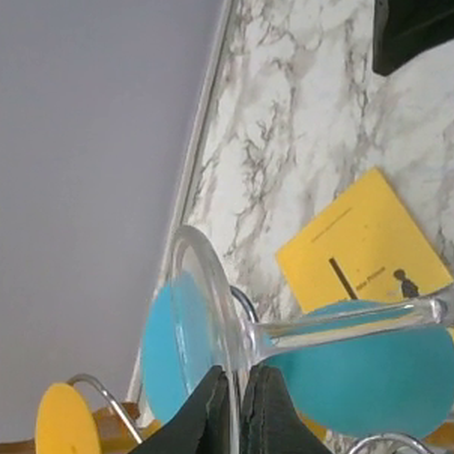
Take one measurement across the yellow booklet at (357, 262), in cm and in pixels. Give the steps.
Actual span: about 14.6 cm
Endpoints: (300, 302), (416, 222)
Apparent span = sqrt((416 - 300)^2 + (302 - 222)^2) = 141 px
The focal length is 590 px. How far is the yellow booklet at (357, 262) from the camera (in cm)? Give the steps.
Distance = focal length * actual span / apparent span = 590 * 14.6 / 141 = 61.1 cm
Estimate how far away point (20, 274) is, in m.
0.661
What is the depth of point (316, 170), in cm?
66.0
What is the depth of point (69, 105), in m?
0.671
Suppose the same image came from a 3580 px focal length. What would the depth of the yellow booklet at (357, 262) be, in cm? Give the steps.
Distance = focal length * actual span / apparent span = 3580 * 14.6 / 141 = 370.7 cm
